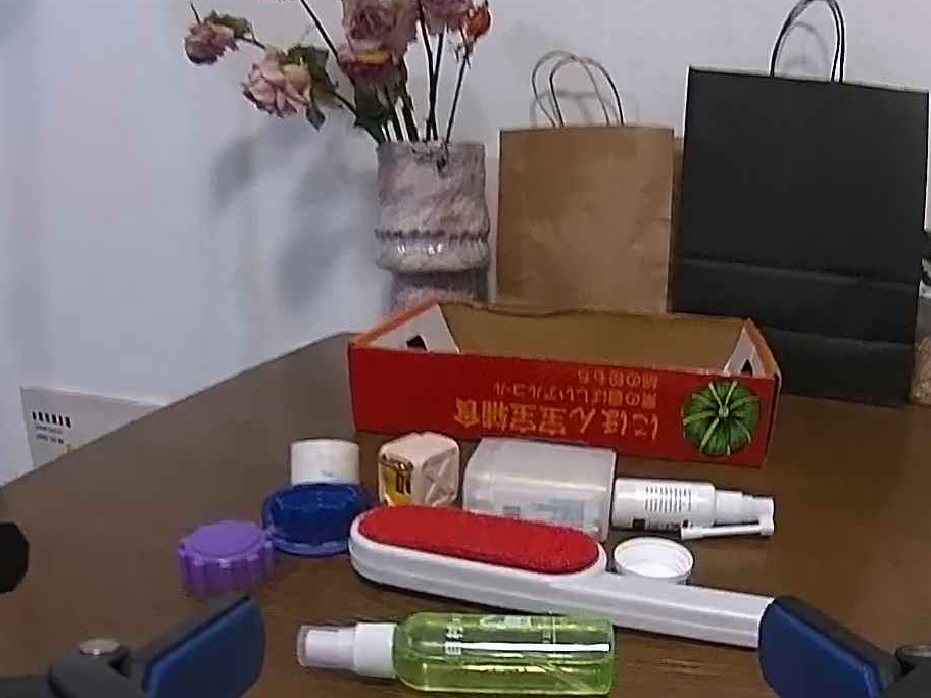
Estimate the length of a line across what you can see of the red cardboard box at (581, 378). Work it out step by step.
Physical size ≈ 32.2 cm
Edge pixels: (350, 357), (776, 396)
Size in pixels = sqrt((776 - 350)^2 + (396 - 357)^2) = 428 px
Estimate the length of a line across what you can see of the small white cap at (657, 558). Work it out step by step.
Physical size ≈ 4.1 cm
Edge pixels: (615, 551), (692, 565)
Size in pixels = sqrt((692 - 615)^2 + (565 - 551)^2) = 78 px
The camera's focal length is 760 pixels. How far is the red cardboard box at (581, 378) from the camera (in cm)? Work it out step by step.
Depth = focal length * physical size / size in pixels = 760 * 32.2 / 428 = 57.2 cm
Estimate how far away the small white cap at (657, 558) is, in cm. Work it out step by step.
Depth = focal length * physical size / size in pixels = 760 * 4.1 / 78 = 39.9 cm
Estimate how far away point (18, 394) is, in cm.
126.8
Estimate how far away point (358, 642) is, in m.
0.294
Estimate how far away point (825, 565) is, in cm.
40.2
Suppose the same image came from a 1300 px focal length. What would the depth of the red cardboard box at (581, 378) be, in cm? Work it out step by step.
Depth = focal length * physical size / size in pixels = 1300 * 32.2 / 428 = 97.8 cm
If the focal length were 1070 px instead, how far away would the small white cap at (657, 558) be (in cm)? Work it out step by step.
Depth = focal length * physical size / size in pixels = 1070 * 4.1 / 78 = 56.2 cm
